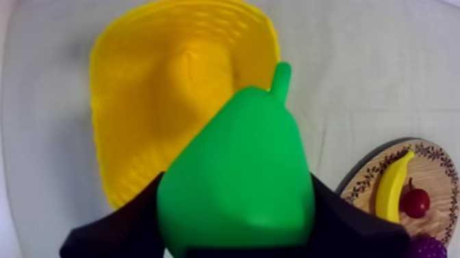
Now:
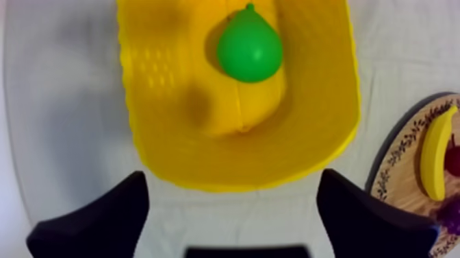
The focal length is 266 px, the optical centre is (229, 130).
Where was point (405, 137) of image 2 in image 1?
[358, 184]
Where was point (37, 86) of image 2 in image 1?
[29, 124]
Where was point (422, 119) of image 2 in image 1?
[376, 166]
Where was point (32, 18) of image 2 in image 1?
[26, 63]
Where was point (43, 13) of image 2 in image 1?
[36, 60]
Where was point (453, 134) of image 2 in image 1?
[411, 178]
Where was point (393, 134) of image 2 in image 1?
[346, 181]
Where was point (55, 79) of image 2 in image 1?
[44, 121]
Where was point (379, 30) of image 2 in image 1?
[334, 83]
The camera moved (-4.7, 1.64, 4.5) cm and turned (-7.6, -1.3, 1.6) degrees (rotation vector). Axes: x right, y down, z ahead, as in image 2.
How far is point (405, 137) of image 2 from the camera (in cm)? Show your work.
Match in image 1: (358, 184)
Lens distortion: too large to triangulate
Estimated depth ≈ 31.0 cm
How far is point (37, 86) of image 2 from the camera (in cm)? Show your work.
Match in image 1: (29, 124)
Lens distortion: too large to triangulate
Estimated depth ≈ 29.4 cm
